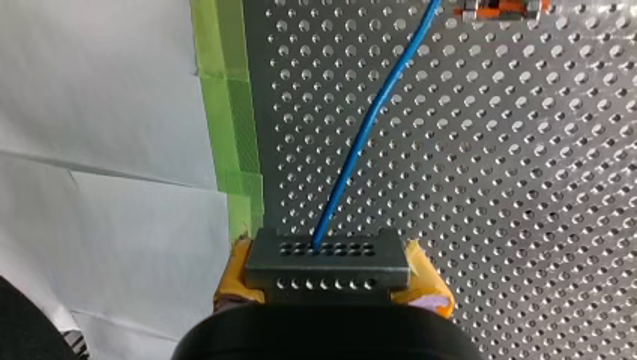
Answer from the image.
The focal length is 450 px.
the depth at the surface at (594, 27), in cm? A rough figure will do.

33

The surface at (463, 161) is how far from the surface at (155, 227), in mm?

350

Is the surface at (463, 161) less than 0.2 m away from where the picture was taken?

Nope

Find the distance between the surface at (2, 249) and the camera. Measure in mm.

622

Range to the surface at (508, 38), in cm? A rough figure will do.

35

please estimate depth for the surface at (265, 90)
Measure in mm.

417

